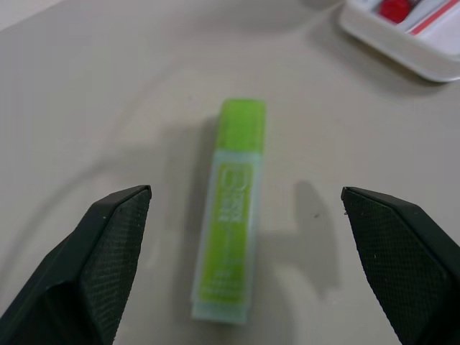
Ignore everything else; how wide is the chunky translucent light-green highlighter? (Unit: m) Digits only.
0.022
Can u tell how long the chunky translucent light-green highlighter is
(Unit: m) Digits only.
0.097
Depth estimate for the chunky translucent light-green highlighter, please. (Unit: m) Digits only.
0.115
